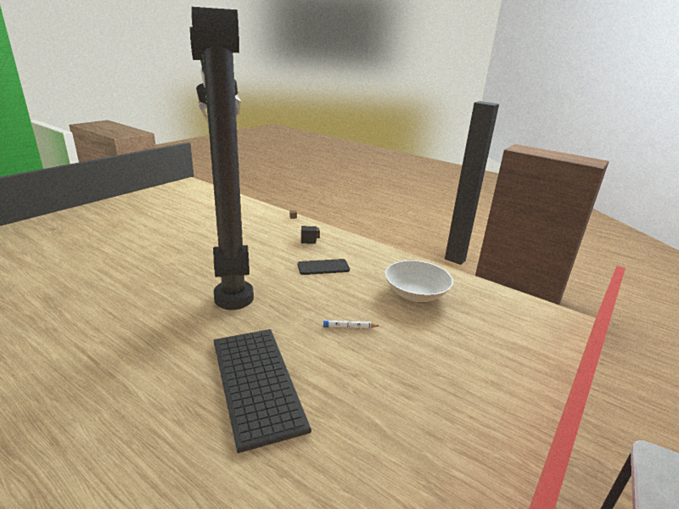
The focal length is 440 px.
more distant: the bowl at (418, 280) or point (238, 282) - The bowl at (418, 280).
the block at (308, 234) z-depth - 1.435 m.
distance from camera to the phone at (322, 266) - 1.300 m.
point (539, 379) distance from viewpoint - 0.932 m.
